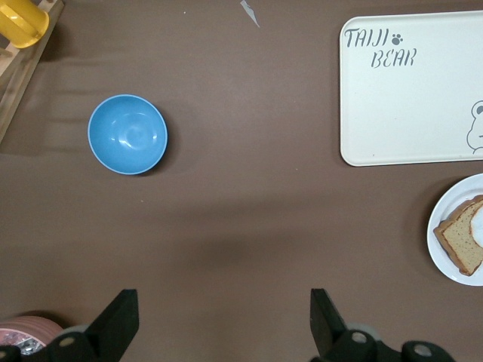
1. How far in front of the tool tip does the blue bowl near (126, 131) sit along the gripper's axis, ignoring sideways offset? Tell me briefly.
Around 377 millimetres forward.
2. Identify whether the blue bowl is left or right of the gripper in the image. Tell me briefly.
Pretty sure it's left.
